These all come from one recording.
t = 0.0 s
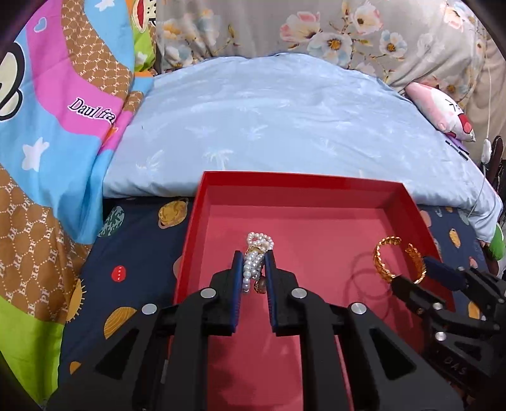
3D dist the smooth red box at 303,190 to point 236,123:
6.2 inches
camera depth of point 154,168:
8.3 inches
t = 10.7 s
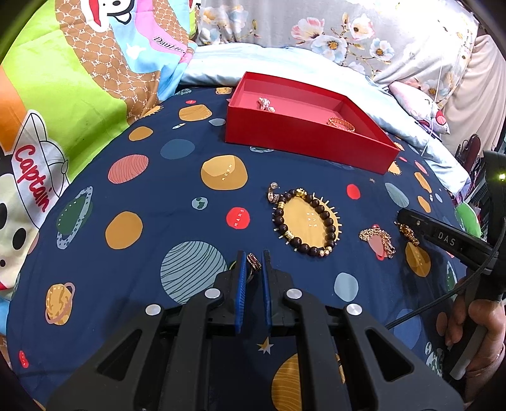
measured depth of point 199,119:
10.5 inches
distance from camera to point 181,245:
5.3 inches
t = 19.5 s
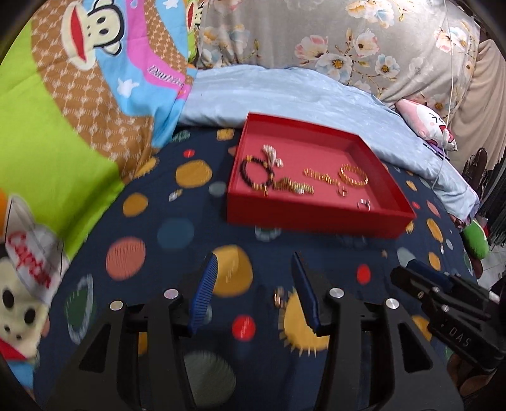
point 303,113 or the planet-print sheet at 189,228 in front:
the planet-print sheet at 189,228
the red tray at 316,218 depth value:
7.8 inches
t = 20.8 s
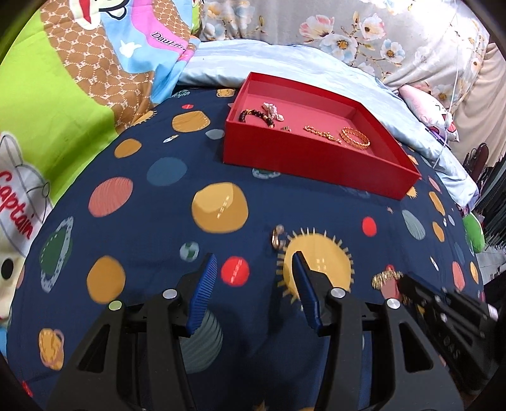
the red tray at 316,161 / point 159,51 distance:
16.5 inches
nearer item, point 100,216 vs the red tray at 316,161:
point 100,216
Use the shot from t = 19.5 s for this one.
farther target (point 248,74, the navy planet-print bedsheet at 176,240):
point 248,74
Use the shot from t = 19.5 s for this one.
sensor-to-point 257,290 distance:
6.5 inches
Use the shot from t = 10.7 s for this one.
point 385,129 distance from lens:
16.4 inches
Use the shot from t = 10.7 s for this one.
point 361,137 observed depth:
8.1 inches
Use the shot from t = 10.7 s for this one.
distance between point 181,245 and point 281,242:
3.1 inches
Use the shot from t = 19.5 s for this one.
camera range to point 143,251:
6.9 inches
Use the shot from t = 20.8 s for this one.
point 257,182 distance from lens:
7.2 inches
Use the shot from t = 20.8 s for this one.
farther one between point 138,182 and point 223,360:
point 138,182
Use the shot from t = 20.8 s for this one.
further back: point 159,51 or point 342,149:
point 159,51
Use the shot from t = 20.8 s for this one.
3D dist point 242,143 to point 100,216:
5.8 inches
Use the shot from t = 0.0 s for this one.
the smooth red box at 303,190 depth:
8.0 inches
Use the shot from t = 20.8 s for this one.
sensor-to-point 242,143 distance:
6.9 inches
